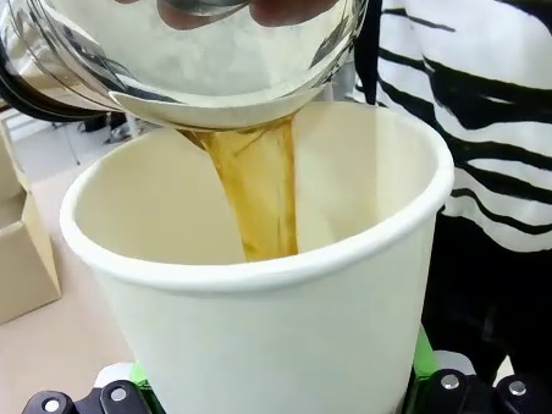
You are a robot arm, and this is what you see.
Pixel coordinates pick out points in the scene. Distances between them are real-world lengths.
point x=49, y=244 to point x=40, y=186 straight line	309 millimeters.
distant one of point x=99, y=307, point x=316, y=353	Point x=99, y=307.
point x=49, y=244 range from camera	462 millimeters.
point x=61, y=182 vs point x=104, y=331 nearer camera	Point x=104, y=331.
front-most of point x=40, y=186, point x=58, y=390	Point x=58, y=390.
